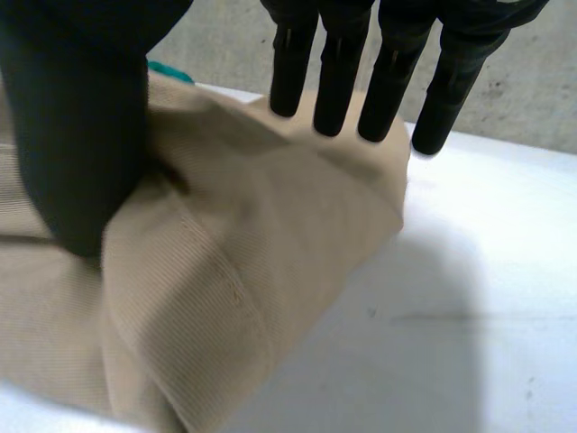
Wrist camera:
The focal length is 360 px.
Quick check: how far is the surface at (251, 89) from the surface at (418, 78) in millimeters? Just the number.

290

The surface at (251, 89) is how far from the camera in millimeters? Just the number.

654

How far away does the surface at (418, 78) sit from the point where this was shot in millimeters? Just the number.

572

